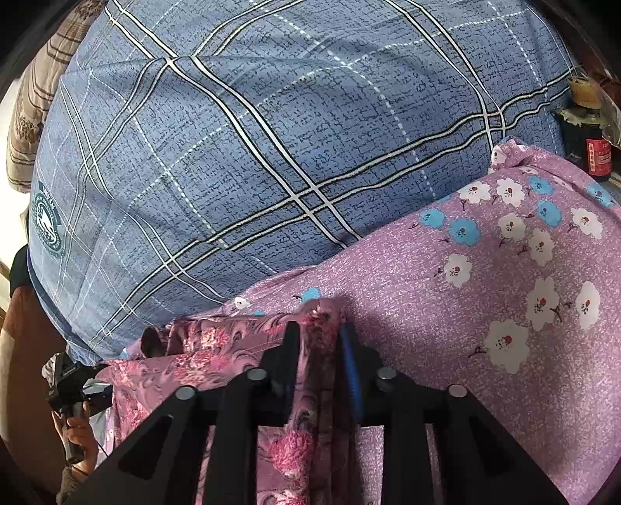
Question: Estimate the camera's range to the spot at (302, 402). Report lengths in meters.
Answer: 0.091 m

Question: Does this frame include the plaid sheet?
Answer: yes

Question: Are the camera and the spot at (302, 129) less than 0.07 m apart?
Answer: no

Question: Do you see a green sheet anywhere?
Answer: no

